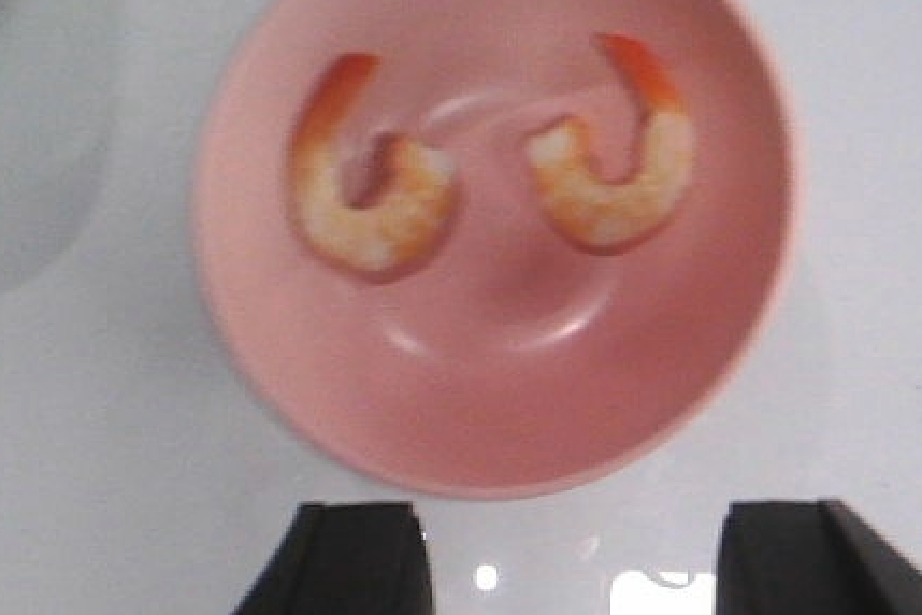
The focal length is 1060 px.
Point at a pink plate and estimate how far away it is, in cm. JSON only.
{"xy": [519, 366], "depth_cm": 28.4}
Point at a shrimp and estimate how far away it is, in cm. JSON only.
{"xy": [600, 216], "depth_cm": 28.3}
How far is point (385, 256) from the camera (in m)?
0.280
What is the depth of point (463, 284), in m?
0.288
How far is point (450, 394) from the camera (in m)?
0.273
